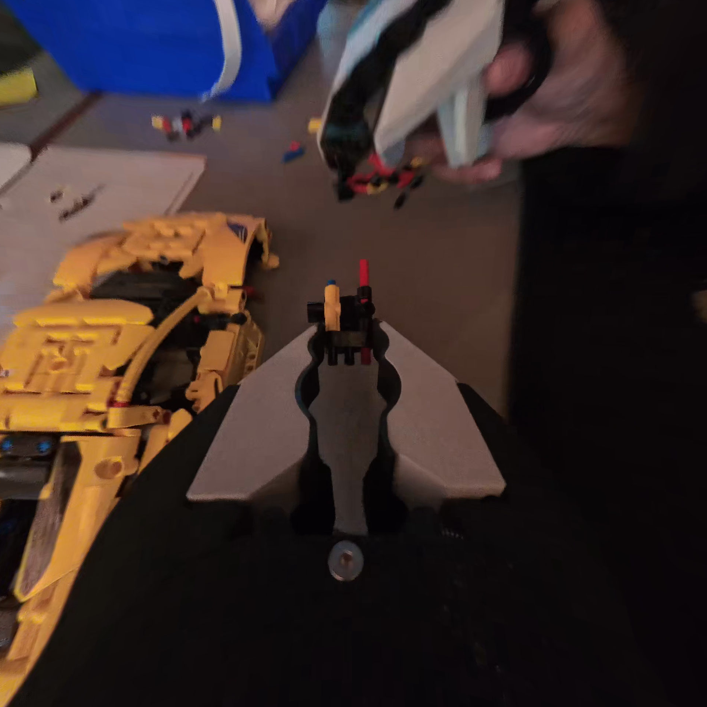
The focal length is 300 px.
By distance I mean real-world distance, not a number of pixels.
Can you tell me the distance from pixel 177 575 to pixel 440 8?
245 millimetres

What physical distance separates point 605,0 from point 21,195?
0.49 m

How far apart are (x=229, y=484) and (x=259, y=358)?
0.454ft

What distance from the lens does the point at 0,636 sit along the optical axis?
0.10 m

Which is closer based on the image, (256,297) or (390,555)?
(390,555)

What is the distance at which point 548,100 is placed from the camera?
6.68 inches

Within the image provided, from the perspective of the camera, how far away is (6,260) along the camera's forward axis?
0.24 m

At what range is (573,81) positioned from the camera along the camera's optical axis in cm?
16.2

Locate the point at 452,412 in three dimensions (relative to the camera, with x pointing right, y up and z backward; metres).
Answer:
(0.028, -0.017, -0.084)

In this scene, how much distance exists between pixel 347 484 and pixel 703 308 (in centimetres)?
23.0

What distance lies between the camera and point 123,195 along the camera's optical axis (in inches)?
11.04

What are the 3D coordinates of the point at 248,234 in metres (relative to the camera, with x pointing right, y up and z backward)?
(-0.064, 0.073, -0.182)

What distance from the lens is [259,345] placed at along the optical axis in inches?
7.74

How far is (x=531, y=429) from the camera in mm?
157

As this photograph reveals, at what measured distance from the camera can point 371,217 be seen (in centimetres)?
25.0

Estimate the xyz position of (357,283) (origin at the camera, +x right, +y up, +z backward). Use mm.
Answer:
(3, 52, -222)

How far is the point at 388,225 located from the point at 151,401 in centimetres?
20.7

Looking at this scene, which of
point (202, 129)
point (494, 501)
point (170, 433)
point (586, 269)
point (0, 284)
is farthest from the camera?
point (202, 129)

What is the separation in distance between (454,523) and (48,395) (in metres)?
0.16

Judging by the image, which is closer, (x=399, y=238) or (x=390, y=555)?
(x=390, y=555)

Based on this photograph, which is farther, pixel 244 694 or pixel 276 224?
pixel 276 224

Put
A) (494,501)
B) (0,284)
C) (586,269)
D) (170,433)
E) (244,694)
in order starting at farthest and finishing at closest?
(0,284) → (586,269) → (170,433) → (494,501) → (244,694)

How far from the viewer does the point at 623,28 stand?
0.17 m
